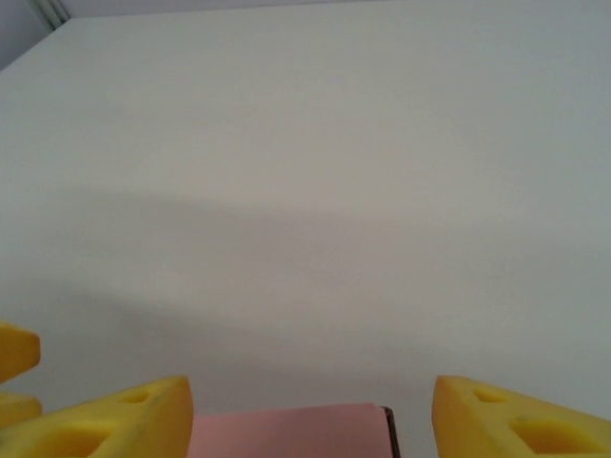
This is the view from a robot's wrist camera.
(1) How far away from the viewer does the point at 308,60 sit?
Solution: 17.1 in
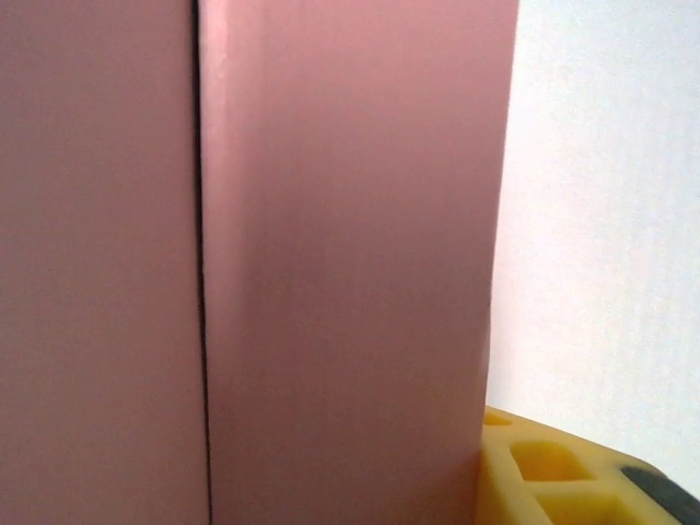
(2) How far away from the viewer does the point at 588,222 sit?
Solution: 6.3 in
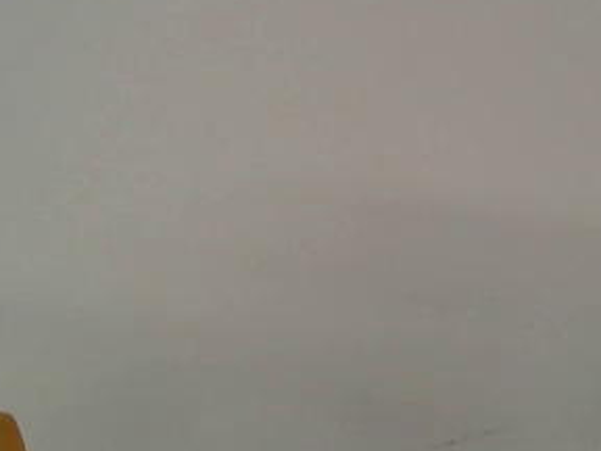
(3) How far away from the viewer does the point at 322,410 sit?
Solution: 6.7 in
